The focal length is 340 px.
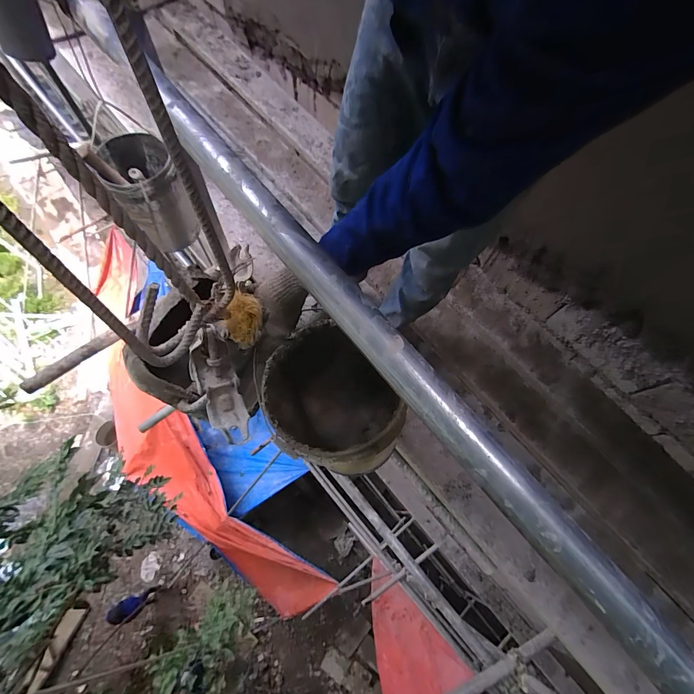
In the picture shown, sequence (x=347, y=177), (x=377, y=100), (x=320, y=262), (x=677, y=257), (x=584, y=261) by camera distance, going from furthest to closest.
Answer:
(x=584, y=261) → (x=677, y=257) → (x=347, y=177) → (x=377, y=100) → (x=320, y=262)

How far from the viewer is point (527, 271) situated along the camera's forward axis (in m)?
1.400

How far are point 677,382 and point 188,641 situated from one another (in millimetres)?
2802

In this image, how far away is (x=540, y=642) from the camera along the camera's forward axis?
1360mm

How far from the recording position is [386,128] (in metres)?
0.579

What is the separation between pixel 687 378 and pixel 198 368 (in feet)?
5.252

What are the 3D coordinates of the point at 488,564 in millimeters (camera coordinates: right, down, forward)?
(439, 673, 1049)

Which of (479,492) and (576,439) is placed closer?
(479,492)

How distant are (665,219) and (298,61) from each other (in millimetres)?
1742

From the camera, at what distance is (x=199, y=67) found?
1.624 m

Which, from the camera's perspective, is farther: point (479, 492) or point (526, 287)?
point (526, 287)

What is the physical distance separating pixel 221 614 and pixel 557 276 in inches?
99.94

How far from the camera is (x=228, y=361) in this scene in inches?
18.15

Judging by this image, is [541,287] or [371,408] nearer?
[371,408]

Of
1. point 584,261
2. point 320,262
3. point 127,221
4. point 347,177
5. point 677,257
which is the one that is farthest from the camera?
point 584,261

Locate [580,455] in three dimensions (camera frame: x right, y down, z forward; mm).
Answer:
(817, 378, 1186)

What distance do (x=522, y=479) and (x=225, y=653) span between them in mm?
2306

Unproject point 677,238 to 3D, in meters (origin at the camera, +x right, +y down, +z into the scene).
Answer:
(0.915, -0.301, 0.939)

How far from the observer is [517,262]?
144.6 cm

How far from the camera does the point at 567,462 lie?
122.1 cm

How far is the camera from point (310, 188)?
55.17 inches

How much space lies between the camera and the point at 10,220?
7.56 inches

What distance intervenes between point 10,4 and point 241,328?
0.657 metres
